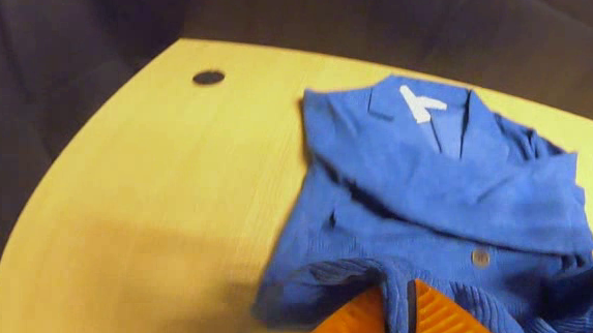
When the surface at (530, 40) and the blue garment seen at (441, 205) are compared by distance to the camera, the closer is the blue garment seen at (441, 205).
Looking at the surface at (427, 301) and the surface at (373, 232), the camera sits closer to the surface at (427, 301).
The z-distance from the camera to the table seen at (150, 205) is 0.349 meters.
